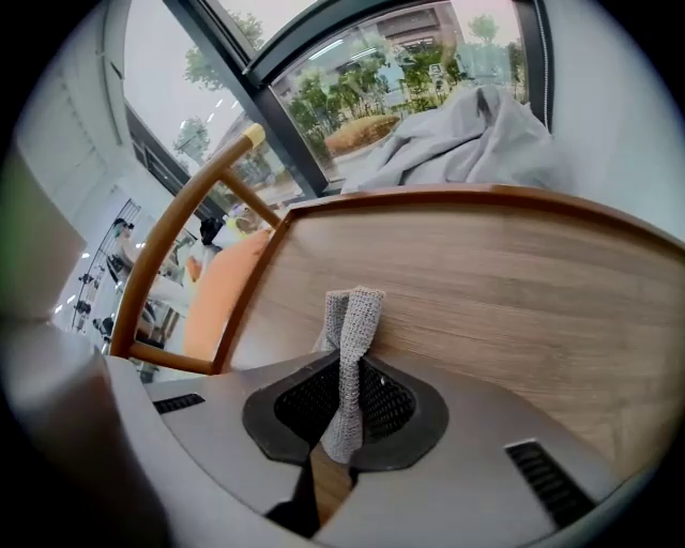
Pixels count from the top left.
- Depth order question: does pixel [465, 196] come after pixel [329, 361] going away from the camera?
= yes
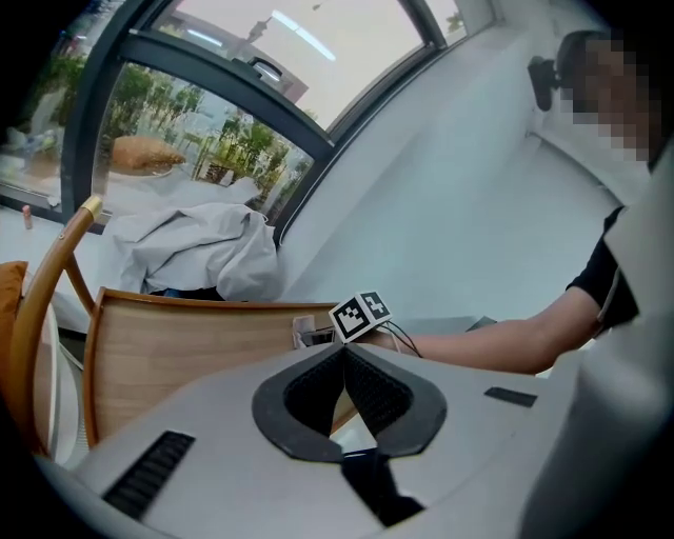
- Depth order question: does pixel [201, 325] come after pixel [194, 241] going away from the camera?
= no
